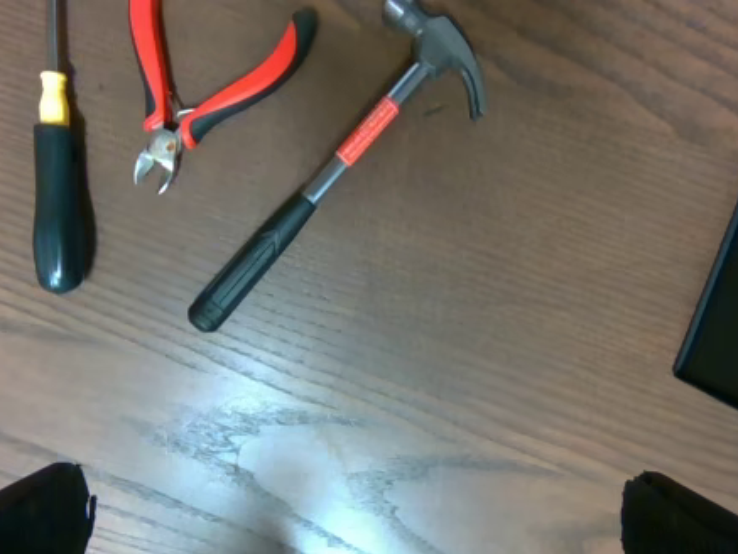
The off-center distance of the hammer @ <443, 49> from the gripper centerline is 3.9 cm right.
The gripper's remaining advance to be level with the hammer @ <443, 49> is 20.3 cm.
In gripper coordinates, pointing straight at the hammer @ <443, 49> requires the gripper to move up.
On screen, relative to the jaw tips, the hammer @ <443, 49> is higher.
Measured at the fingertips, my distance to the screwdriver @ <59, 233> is 21.4 cm.
